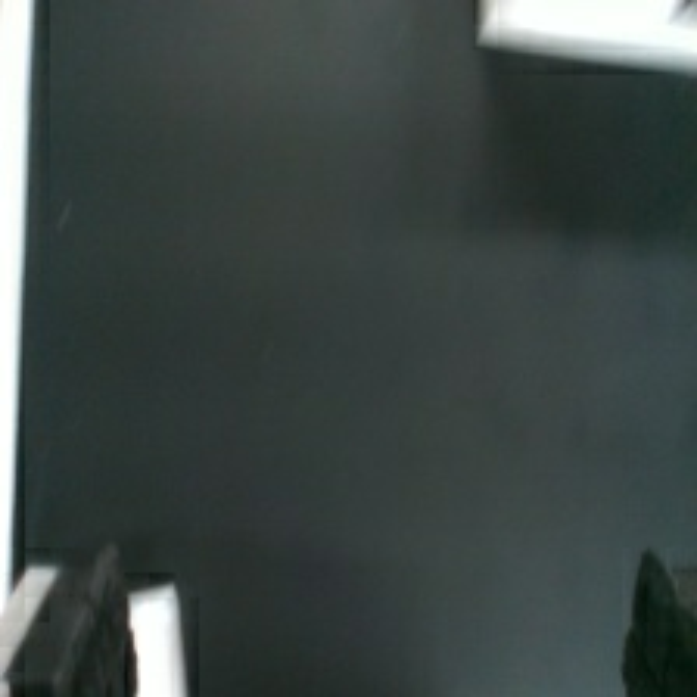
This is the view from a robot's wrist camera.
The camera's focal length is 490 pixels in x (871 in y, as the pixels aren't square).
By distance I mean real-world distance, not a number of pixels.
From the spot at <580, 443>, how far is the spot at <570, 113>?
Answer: Taking depth into account, the spot at <580, 443> and the spot at <570, 113> are 2.5 in apart.
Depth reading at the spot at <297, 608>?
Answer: Seen from the camera, the spot at <297, 608> lies at a depth of 6.7 in.
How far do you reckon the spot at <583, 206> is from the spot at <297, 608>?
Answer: The straight-line distance between the spot at <583, 206> and the spot at <297, 608> is 4.9 in.
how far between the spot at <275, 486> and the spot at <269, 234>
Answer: The spot at <275, 486> and the spot at <269, 234> sit about 1.9 in from each other.
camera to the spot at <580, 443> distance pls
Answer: Along the camera's viewing axis, the spot at <580, 443> is 6.7 in out.
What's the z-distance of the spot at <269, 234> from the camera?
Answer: The picture puts the spot at <269, 234> at a depth of 6.7 in.
